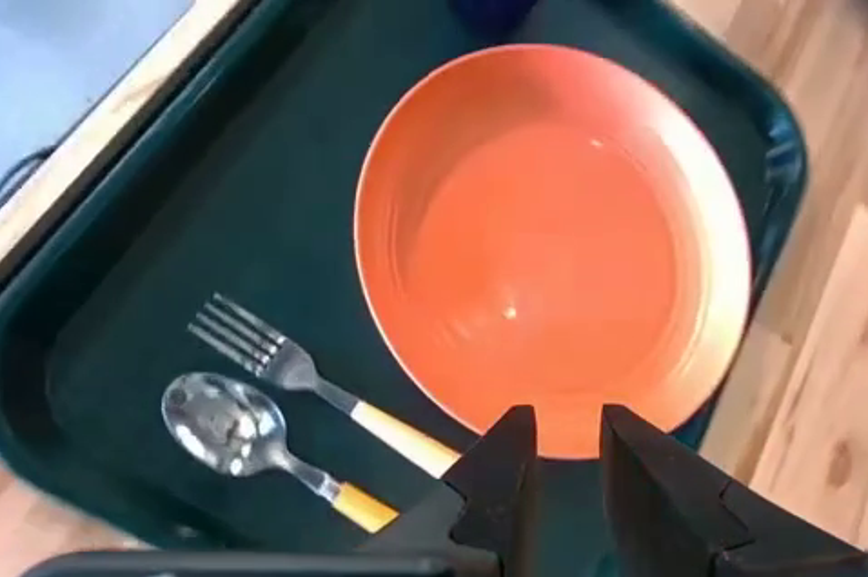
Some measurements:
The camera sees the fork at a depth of 311 millimetres.
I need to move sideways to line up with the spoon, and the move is 159 millimetres left.
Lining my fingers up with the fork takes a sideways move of 166 millimetres left.
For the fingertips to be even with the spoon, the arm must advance 162 millimetres.
